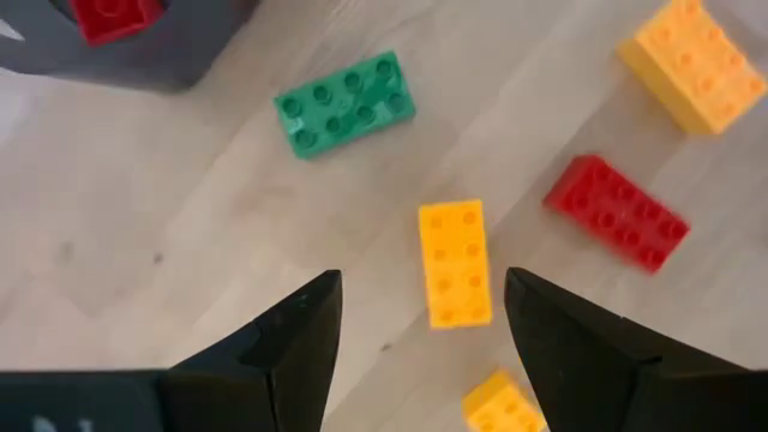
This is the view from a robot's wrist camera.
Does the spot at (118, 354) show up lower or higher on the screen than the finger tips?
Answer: lower
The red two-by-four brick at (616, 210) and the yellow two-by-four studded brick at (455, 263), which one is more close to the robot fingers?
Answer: the yellow two-by-four studded brick
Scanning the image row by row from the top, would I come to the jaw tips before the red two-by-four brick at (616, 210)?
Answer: no
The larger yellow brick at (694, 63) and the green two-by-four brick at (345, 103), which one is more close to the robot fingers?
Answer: the green two-by-four brick
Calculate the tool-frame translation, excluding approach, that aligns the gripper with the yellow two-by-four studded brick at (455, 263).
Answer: right by 0.9 inches, down by 1.2 inches
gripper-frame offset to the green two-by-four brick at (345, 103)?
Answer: left by 1.2 inches, up by 1.7 inches, forward by 3.8 inches
